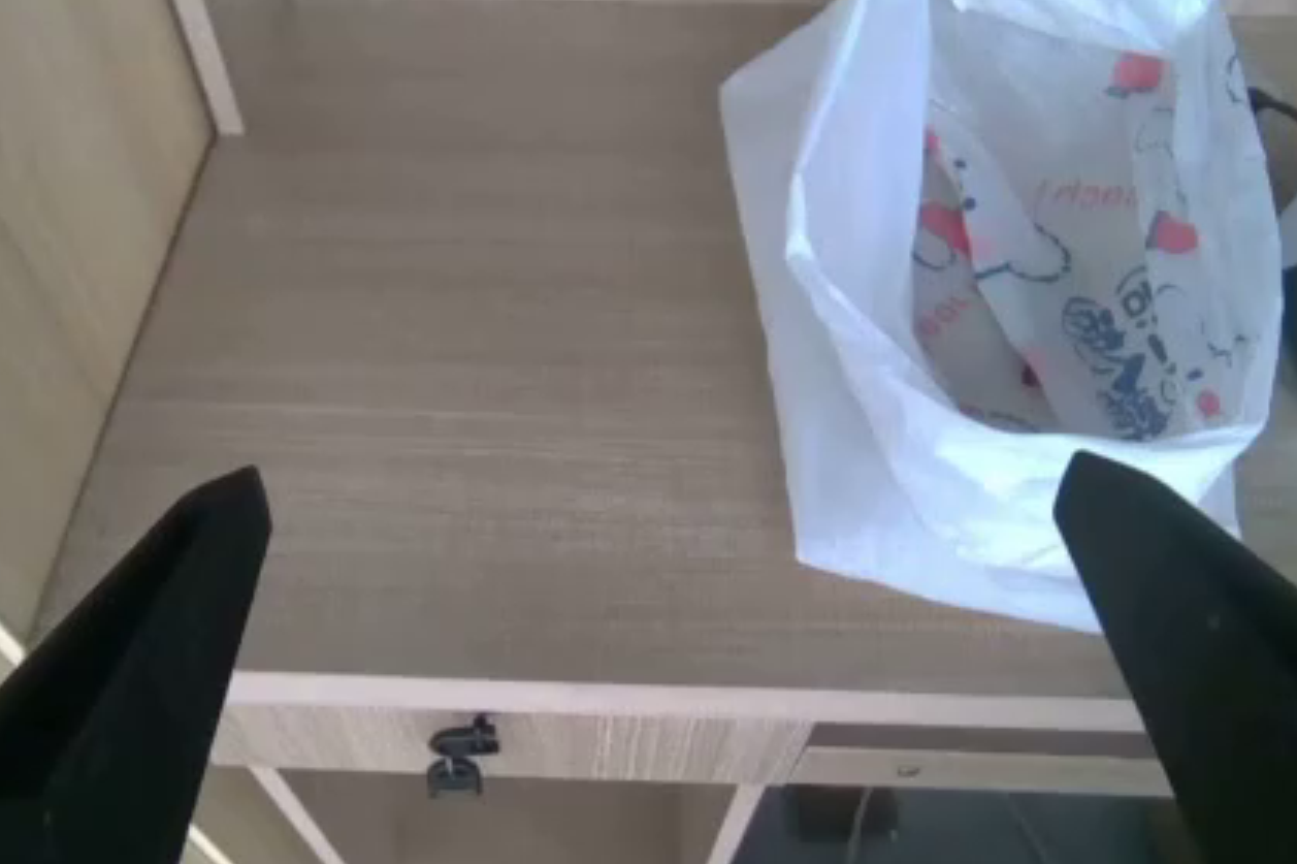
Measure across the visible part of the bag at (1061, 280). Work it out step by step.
Real size ≈ 19.4 cm
Endpoints: (765, 332), (1278, 243)
Size in pixels = √((1278 − 765)² + (332 − 243)²) = 521 px
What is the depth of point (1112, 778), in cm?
48.3
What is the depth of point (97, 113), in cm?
43.2
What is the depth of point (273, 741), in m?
0.471
